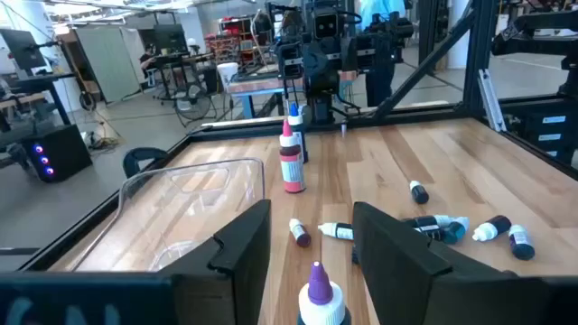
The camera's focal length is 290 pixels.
The pink bottle seen at (290, 153) — how long is it (cm)? Answer in JSON. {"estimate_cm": 12.4}
To pick up the pink bottle seen at (290, 153), how wide is it across (cm)? Answer in JSON. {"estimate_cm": 3.6}
Tell me the distance between the camera and the blue-tipped bottle seen at (295, 117). Report lengths in cm. Answer in JSON. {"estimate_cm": 55.6}
